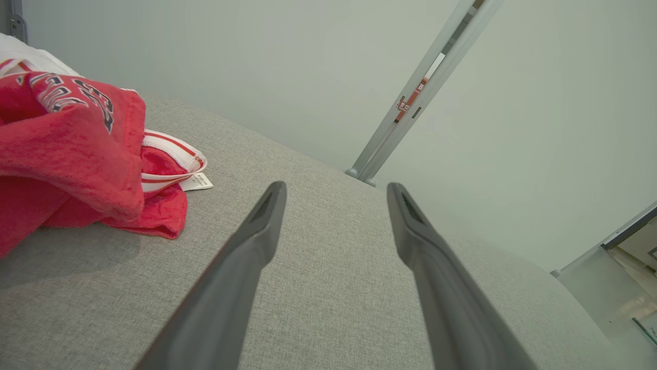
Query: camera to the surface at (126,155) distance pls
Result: 17.3 cm.
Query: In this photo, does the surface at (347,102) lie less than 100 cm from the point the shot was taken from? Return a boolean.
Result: True
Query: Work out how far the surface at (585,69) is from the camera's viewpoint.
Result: 60.0 cm.
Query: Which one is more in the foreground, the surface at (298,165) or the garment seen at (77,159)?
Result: The garment seen at (77,159).
